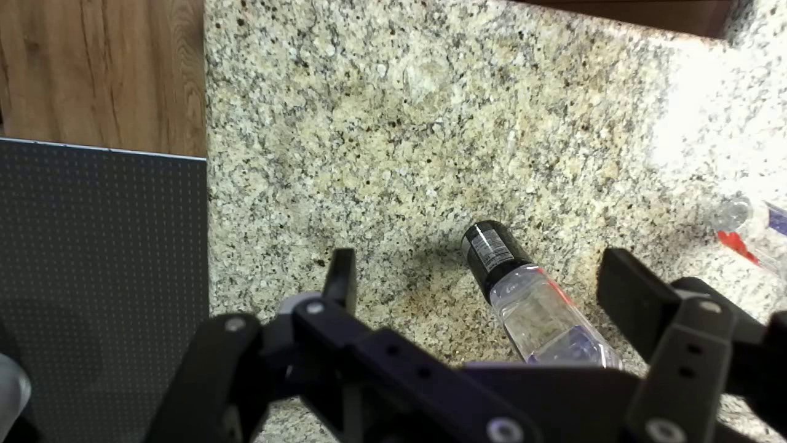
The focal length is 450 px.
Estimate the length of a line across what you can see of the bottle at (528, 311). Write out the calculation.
Actual size: about 6.1 cm
Edges: (506, 331), (557, 287)
Apparent size = sqrt((557 - 506)^2 + (331 - 287)^2) = 67 px
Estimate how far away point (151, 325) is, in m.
1.546
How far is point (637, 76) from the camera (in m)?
0.508
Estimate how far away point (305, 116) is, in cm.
48.3
